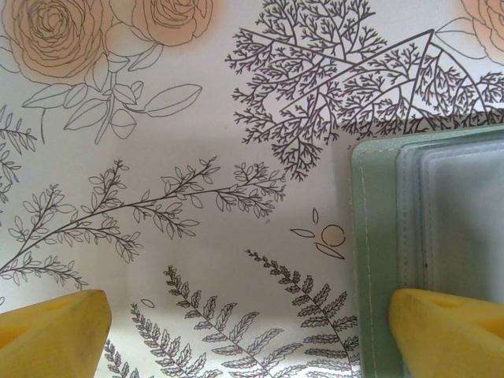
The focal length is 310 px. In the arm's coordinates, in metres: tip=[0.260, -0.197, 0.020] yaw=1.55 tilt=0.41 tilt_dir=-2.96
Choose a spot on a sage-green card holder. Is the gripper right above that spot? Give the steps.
Sage-green card holder: at (394, 169)
Where the gripper would land: (262, 291)
Gap right in the image ≈ 0.039 m
Gap up in the image ≈ 0.039 m
Image right, in the arm's axes = (cos(yaw), sin(yaw)) = (cos(1.55), sin(1.55)) = (0.021, 1.000)
Image up, in the arm's axes = (-sin(yaw), cos(yaw)) = (-1.000, 0.021)
Move = gap right × image right + gap up × image up = 0.039 × (0.021, 1.000) + 0.039 × (-1.000, 0.021) = (-0.038, 0.040) m
New position = tip + move = (0.260, -0.197) + (-0.038, 0.040) = (0.222, -0.157) m
Distance to move = √((-0.038)² + 0.040²) = 0.055 m
Lined up (within 0.02 m)? 0.055 ≥ 0.02, so no
